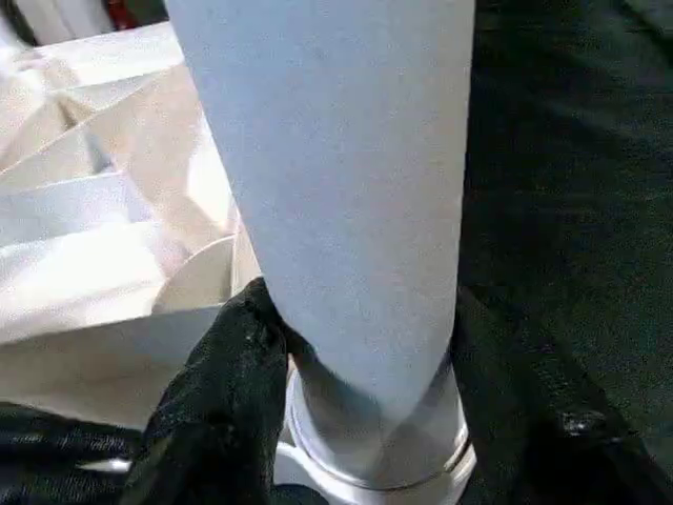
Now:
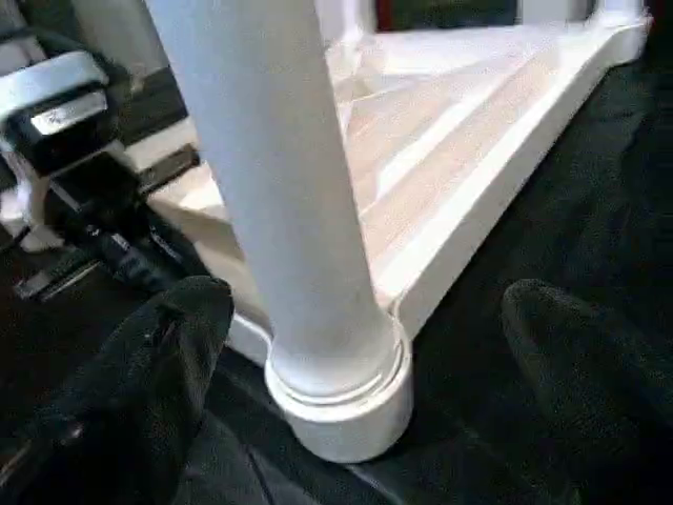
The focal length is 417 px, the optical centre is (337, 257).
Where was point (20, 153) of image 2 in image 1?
out of view
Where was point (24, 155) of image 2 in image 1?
out of view
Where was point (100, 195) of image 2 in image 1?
out of view
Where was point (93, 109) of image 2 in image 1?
out of view
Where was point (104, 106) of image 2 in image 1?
out of view
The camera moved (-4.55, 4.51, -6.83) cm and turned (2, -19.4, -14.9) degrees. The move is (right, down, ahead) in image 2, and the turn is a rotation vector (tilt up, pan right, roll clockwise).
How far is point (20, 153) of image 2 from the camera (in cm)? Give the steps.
Match in image 1: out of view, so can't triangulate
Depth ≈ 21.1 cm
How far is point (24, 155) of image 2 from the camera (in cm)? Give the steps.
Match in image 1: out of view, so can't triangulate
Depth ≈ 21.1 cm
